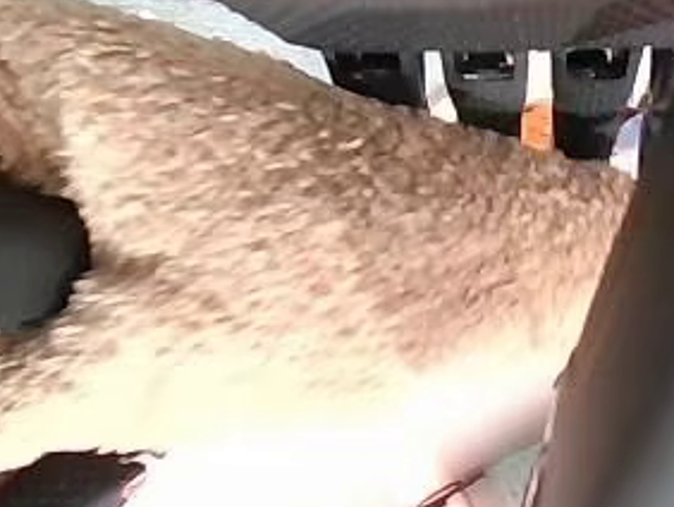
Input: If you measured from the camera, how much farther would pixel <166, 336> be than pixel <653, 178> in centimeters? Format: JSON
Output: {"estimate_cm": 4.7}
Input: In this picture, how far from the camera is pixel <395, 326> in centimeters? Format: JSON
Output: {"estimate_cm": 10.8}
Input: What is the depth value of pixel <615, 27> in centimeters? Format: JSON
Output: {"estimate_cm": 6.8}
Input: Distance of pixel <653, 178> relative to pixel <395, 326> in centimeters? Format: JSON
Output: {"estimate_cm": 5.4}
Input: does pixel <668, 359> sit further than 12 centimeters away from the lens
Format: JSON
Output: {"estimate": false}
Input: camera to pixel <627, 288> distance pls
In centimeters, please. Format: JSON
Output: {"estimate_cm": 6.3}
Input: What's the 3D distance pixel <627, 288> to pixel <615, 27> in centimeters? Format: JSON
Output: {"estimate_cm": 2.6}
Input: Estimate how far pixel <570, 25> lies from pixel <166, 336> in the physical scene. In centimeters, please. Format: JSON
Output: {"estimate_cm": 6.8}
